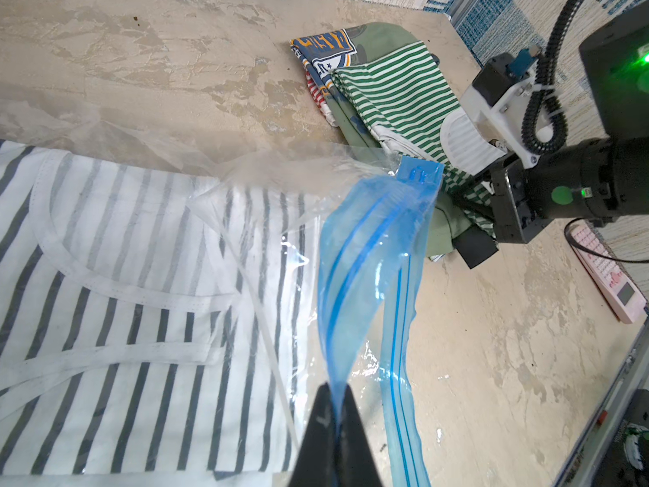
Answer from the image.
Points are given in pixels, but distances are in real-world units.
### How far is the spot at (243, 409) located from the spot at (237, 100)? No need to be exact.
About 30 cm

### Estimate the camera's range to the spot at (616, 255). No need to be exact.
About 55 cm

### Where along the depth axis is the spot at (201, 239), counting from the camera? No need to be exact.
About 26 cm

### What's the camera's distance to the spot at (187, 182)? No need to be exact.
About 28 cm

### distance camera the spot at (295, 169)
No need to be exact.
About 33 cm

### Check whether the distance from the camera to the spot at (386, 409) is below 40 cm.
Yes

